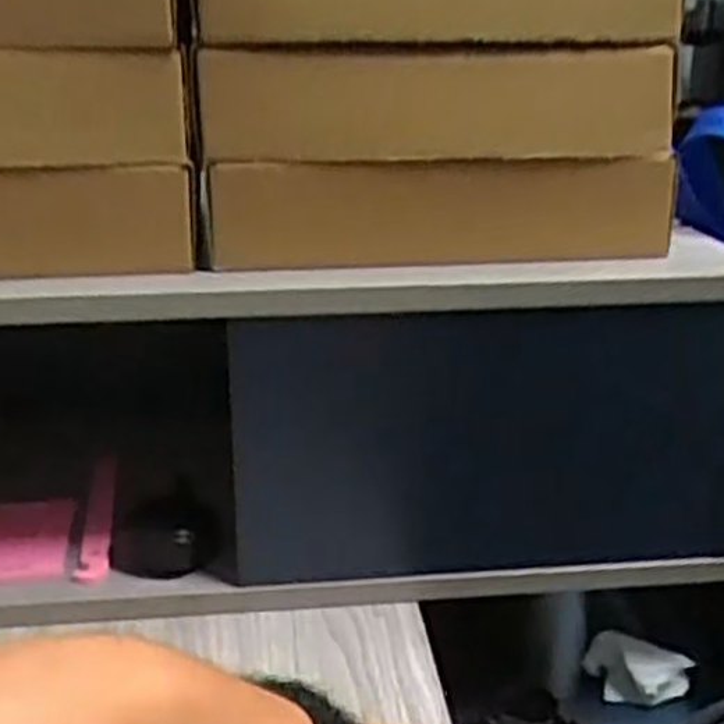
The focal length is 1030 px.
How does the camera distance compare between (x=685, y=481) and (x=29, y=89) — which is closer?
(x=29, y=89)

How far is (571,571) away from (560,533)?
2.4 centimetres

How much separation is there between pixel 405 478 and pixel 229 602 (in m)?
0.128

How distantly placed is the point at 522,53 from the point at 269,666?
0.368 meters

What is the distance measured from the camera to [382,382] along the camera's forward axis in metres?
0.587

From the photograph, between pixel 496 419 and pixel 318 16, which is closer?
pixel 318 16

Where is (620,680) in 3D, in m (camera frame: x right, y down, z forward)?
(0.174, 0.214, 0.694)

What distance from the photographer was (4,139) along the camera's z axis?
1.927ft

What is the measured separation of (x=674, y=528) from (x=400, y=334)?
218mm

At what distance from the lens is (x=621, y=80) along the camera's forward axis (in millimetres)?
569

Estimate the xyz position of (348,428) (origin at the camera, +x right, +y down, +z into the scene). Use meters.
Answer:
(-0.008, 0.039, 0.602)

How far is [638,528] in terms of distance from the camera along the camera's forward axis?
63.3 cm

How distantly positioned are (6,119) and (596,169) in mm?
333

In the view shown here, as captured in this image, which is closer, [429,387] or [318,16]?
[318,16]

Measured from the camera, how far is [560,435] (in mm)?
616

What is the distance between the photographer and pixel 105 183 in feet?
1.838

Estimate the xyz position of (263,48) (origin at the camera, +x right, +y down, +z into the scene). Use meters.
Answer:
(-0.052, -0.168, 0.551)

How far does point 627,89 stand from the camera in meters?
0.571

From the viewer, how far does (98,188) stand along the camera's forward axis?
22.11 inches

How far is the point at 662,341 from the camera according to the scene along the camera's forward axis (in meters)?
0.591

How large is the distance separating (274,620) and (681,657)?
0.910 feet
